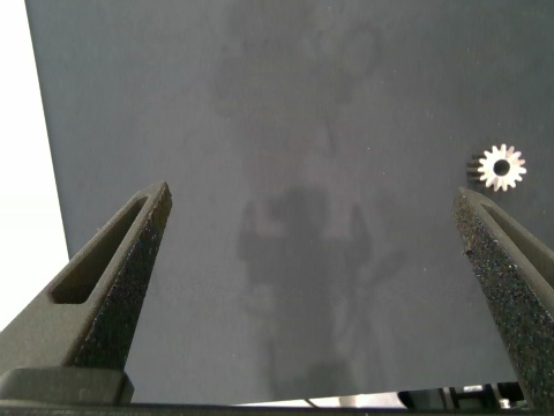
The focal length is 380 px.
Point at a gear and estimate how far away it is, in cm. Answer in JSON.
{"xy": [496, 169], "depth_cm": 34.9}
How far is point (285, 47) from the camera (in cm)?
36.5
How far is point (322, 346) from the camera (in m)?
0.39
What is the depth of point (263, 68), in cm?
36.8
